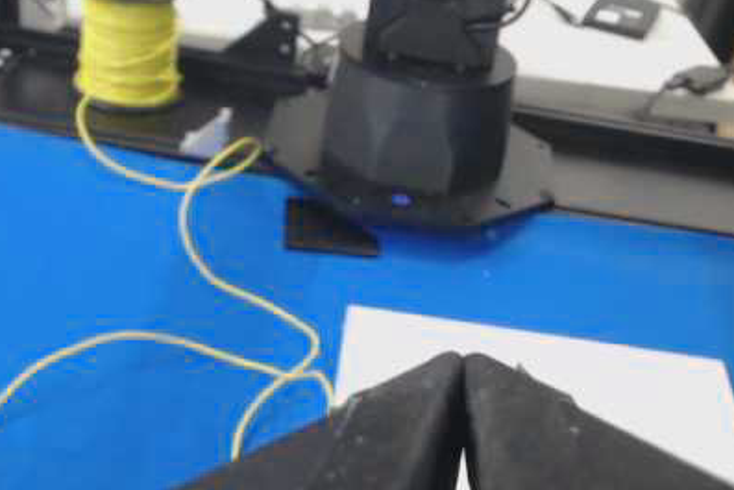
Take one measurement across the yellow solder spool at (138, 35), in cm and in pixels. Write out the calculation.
Actual size ≈ 6.6 cm
Opposite edges: (80, 33), (178, 38)
Apparent size = √((178 - 80)² + (38 - 33)²) = 98 px
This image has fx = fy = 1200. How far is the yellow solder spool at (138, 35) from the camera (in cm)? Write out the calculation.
Depth = focal length × actual size / apparent size = 1200 × 6.6 / 98 = 80.8 cm
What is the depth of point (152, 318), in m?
0.642
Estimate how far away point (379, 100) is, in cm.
73.3
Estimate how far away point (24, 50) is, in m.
0.922
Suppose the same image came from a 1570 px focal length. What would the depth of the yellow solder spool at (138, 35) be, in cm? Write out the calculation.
Depth = focal length × actual size / apparent size = 1570 × 6.6 / 98 = 105.7 cm
